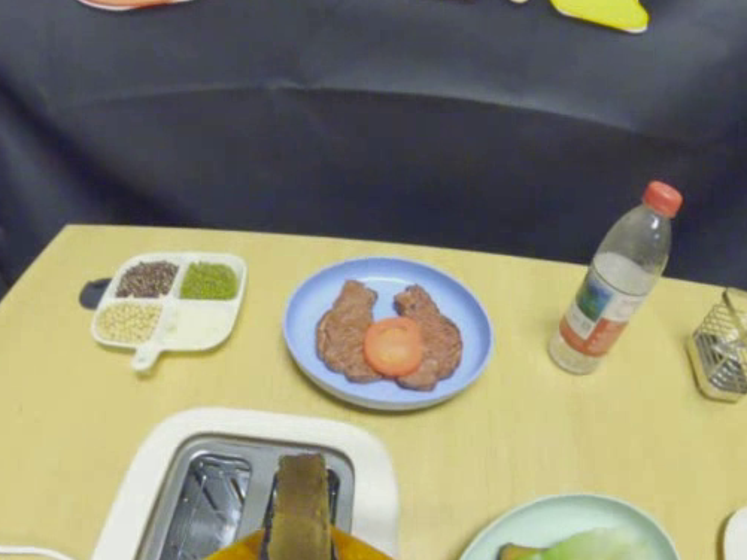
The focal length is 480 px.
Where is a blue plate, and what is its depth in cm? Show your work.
Pixel: (386, 273)
Opposite edges: (285, 334), (492, 334)
Size in pixels = 492 - 285 = 207 px
Real size ~ 21.1 cm
Distance = focal length * real size / size in pixels = 480 * 21.1 / 207 = 48.9 cm
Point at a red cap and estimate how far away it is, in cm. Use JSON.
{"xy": [664, 198], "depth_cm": 29.7}
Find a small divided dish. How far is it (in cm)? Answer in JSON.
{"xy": [154, 320], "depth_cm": 47.2}
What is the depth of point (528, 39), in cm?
47.8
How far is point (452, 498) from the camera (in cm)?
35.1
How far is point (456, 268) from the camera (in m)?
0.584
